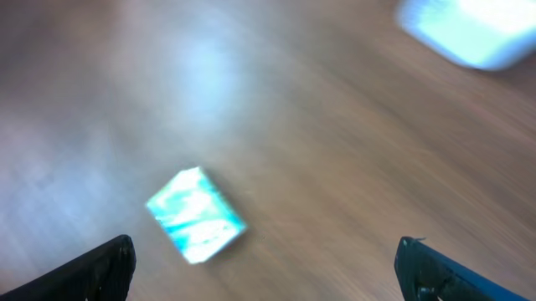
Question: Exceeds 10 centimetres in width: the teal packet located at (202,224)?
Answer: no

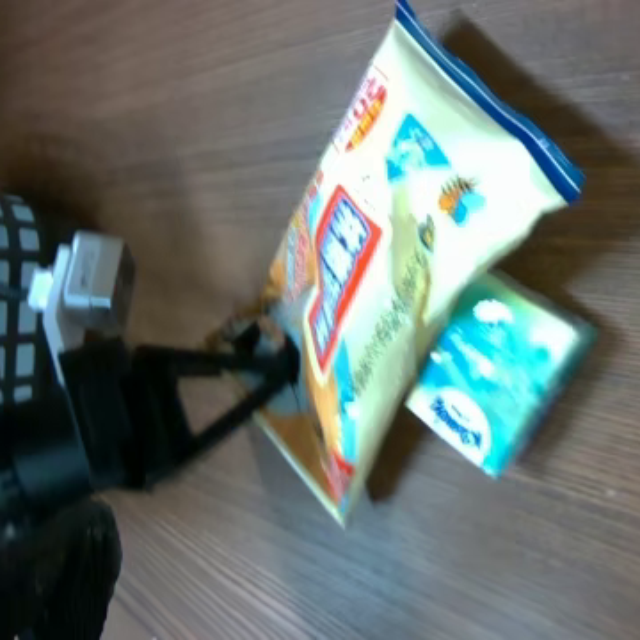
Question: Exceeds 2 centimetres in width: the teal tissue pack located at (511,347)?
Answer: yes

